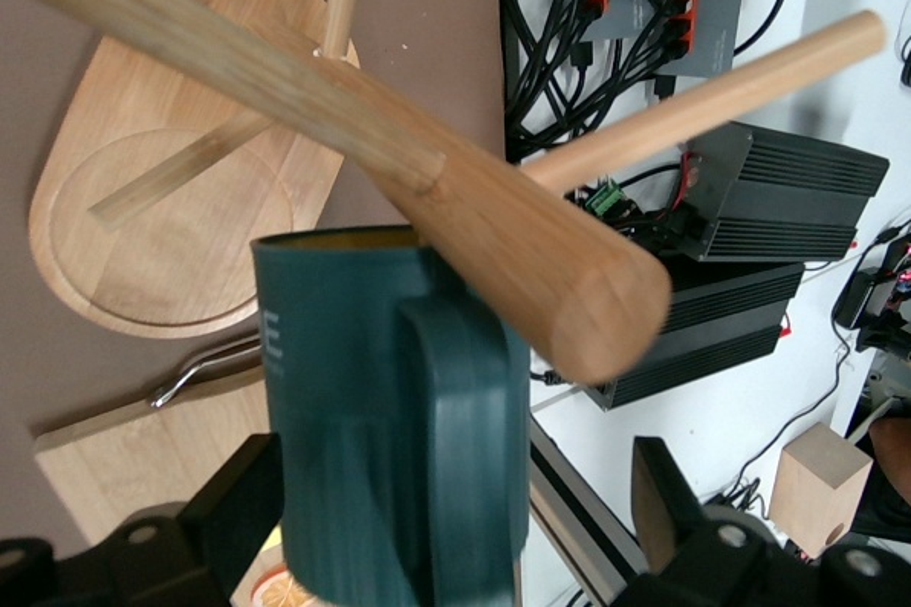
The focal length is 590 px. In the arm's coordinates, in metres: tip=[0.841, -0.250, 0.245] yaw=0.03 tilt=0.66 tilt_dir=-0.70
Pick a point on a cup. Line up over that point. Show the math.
Cup: pixel (456, 486)
Where the gripper would land: (456, 470)
Gap right in the image: about -0.012 m
Gap up in the image: about 0.030 m, after correcting for the viewing angle (in raw pixels, the point is below the landing spot)
Image right, in the arm's axes = (cos(yaw), sin(yaw)) = (cos(0.03), sin(0.03)) = (1.000, 0.030)
Image up, in the arm's axes = (-sin(yaw), cos(yaw)) = (-0.030, 1.000)
Move = gap right * image right + gap up * image up = -0.012 * (1.000, 0.030) + 0.030 * (-0.030, 1.000) = (-0.013, 0.030) m
Target = tip + move = (0.841, -0.250) + (-0.013, 0.030) = (0.828, -0.220) m
Distance to move = sqrt((-0.013)^2 + 0.030^2) = 0.033 m
Lined up to begin with (within 0.02 m)? 0.033 >= 0.02, so no
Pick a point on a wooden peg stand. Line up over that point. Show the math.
Wooden peg stand: pixel (460, 187)
Where the gripper would land: (456, 470)
Gap right in the image: about 0.002 m
Gap up in the image: about 0.088 m
Image right, in the arm's axes = (cos(yaw), sin(yaw)) = (cos(0.03), sin(0.03)) = (1.000, 0.030)
Image up, in the arm's axes = (-sin(yaw), cos(yaw)) = (-0.030, 1.000)
Move = gap right * image right + gap up * image up = 0.002 * (1.000, 0.030) + 0.088 * (-0.030, 1.000) = (-0.001, 0.088) m
Target = tip + move = (0.841, -0.250) + (-0.001, 0.088) = (0.840, -0.162) m
Distance to move = sqrt((-0.001)^2 + 0.088^2) = 0.088 m
Lined up to begin with (within 0.02 m)? 0.088 >= 0.02, so no
